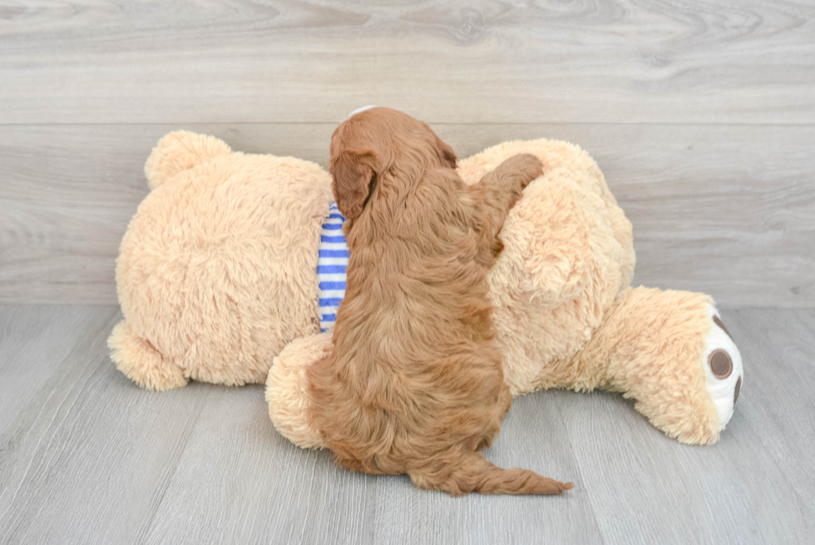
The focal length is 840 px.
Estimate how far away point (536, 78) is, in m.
0.832
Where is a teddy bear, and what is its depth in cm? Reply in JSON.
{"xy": [273, 306], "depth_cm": 76.7}
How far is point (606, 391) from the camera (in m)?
0.805
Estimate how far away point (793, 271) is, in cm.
92.0
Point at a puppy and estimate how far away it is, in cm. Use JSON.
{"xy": [417, 311], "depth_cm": 68.7}
